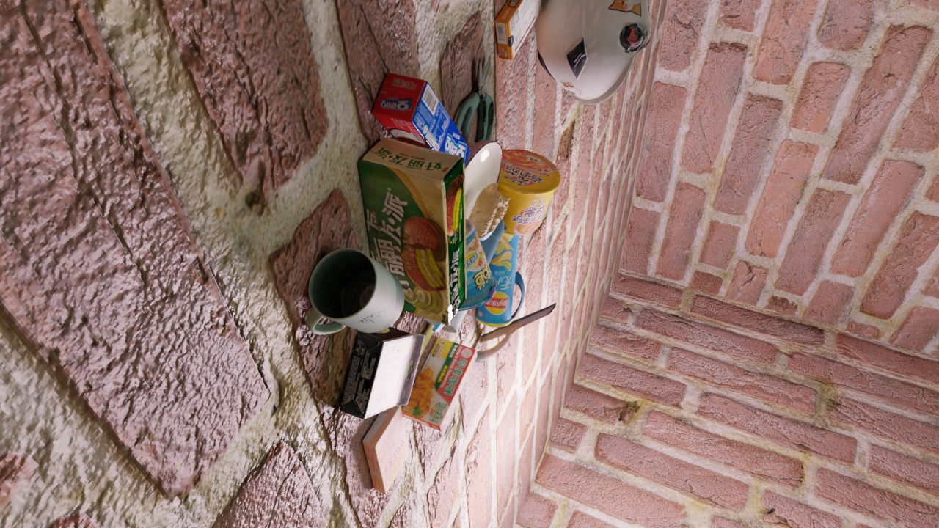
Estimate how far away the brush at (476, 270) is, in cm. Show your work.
Opposite edges: (495, 184), (449, 332)
Physical size across the view ≈ 24.6 cm
Size in pixels = √((495 − 449)² + (332 − 184)²) = 155 px
Focal length ≈ 670 px
Distance = focal length × physical size ÷ size in pixels = 670 × 24.6 ÷ 155 = 106.3 cm
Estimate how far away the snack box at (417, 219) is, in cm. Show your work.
Opposite edges: (411, 143), (414, 314)
Physical size across the view ≈ 21.9 cm
Size in pixels = √((414 − 411)² + (314 − 143)²) = 171 px
Distance = focal length × physical size ÷ size in pixels = 670 × 21.9 ÷ 171 = 85.8 cm
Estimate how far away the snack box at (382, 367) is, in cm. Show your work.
Opposite edges: (391, 327), (368, 417)
Physical size across the view ≈ 13.2 cm
Size in pixels = √((391 − 368)² + (417 − 327)²) = 93 px
Distance = focal length × physical size ÷ size in pixels = 670 × 13.2 ÷ 93 = 95.1 cm
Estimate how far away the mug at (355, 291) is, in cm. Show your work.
Opposite edges: (308, 292), (404, 293)
Physical size across the view ≈ 11.3 cm
Size in pixels = √((404 − 308)² + (293 − 292)²) = 96 px
Distance = focal length × physical size ÷ size in pixels = 670 × 11.3 ÷ 96 = 78.9 cm
